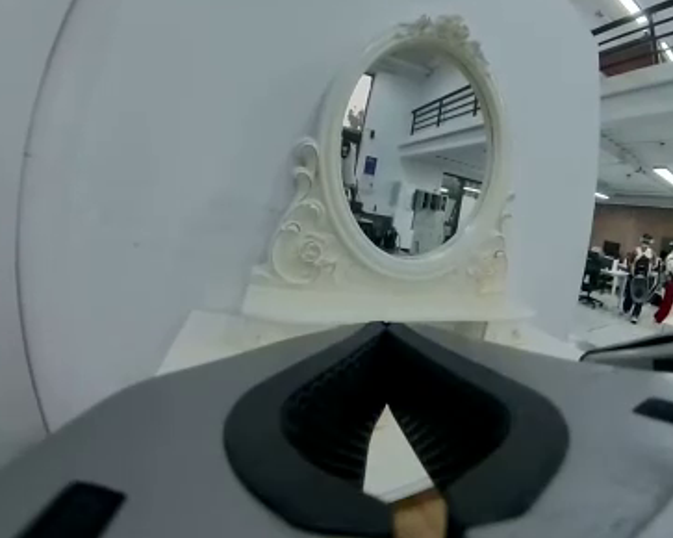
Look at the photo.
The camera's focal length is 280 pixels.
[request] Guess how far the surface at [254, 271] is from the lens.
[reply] Maybe 62.9 cm.
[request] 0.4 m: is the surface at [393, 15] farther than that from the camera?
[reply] Yes.
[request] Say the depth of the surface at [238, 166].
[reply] 58.5 cm, roughly.
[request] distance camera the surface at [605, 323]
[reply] The depth is 327.7 cm.
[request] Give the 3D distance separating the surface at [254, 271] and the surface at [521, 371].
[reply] 60.3 cm
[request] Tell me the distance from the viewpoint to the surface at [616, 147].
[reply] Estimated at 252.5 cm.
